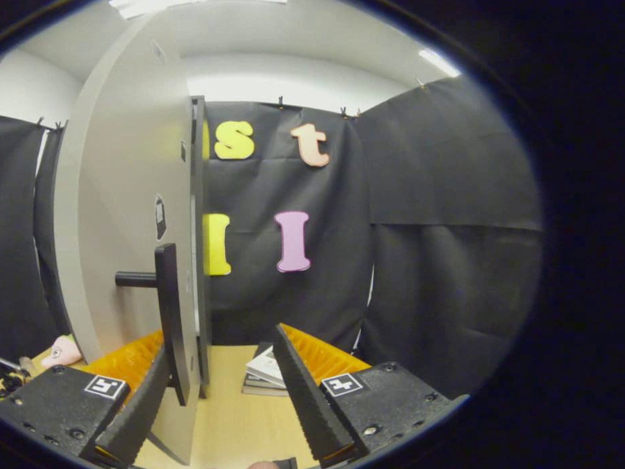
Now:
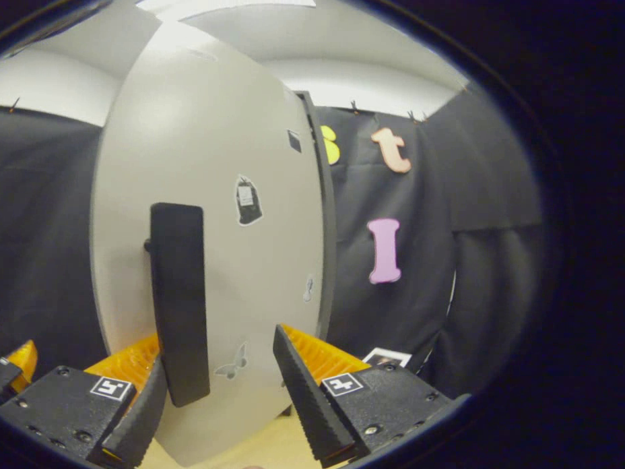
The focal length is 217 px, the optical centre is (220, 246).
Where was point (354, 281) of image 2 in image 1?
[261, 270]
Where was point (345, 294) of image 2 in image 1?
[250, 283]
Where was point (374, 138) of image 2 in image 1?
[293, 133]
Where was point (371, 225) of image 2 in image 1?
[278, 217]
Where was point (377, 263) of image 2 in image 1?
[284, 253]
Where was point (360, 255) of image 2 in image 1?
[267, 246]
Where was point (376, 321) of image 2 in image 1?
[287, 310]
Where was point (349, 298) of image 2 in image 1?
[255, 287]
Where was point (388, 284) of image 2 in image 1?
[297, 273]
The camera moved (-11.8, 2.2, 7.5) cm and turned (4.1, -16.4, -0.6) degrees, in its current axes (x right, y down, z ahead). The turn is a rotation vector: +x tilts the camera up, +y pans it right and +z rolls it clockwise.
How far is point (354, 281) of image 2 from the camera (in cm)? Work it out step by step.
In image 1: (261, 270)
Lens distortion: too large to triangulate
Depth by eye ≈ 75.9 cm
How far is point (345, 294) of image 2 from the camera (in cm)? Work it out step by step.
In image 1: (250, 283)
Lens distortion: too large to triangulate
Depth by eye ≈ 77.2 cm
